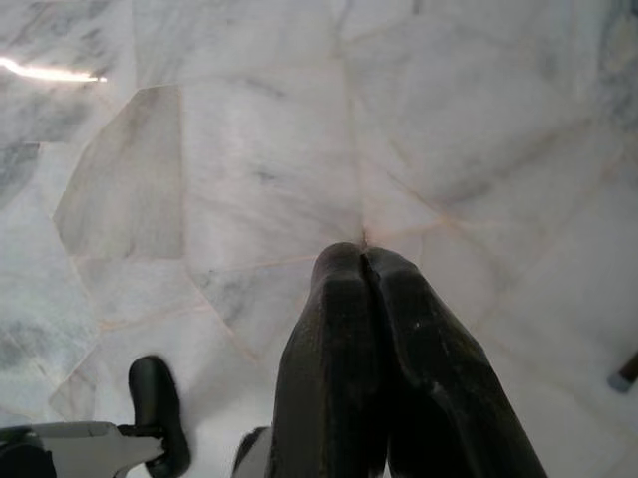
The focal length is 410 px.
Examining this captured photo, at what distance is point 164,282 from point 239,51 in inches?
18.20

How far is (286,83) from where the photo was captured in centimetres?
75.6

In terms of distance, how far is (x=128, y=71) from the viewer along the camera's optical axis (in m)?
0.800

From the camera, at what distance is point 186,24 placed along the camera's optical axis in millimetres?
804

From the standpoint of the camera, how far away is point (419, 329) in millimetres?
63

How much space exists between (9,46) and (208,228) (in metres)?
0.617

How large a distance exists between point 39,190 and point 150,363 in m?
0.411

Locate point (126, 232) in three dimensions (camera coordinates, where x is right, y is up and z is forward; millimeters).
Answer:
(-358, 7, 736)

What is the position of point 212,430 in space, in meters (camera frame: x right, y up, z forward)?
(-0.177, -0.317, 0.655)

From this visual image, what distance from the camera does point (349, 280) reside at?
71 mm

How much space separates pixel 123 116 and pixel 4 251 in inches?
13.41

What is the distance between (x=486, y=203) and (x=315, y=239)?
0.296m

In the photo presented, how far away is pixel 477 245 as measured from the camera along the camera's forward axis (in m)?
0.668

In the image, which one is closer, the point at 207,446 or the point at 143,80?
the point at 207,446

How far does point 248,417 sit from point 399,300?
66.3 cm

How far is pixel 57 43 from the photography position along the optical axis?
83.7 cm

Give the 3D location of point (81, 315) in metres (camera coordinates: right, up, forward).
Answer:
(-0.431, -0.142, 0.719)

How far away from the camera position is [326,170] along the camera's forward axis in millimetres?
716

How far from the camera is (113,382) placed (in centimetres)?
69.0
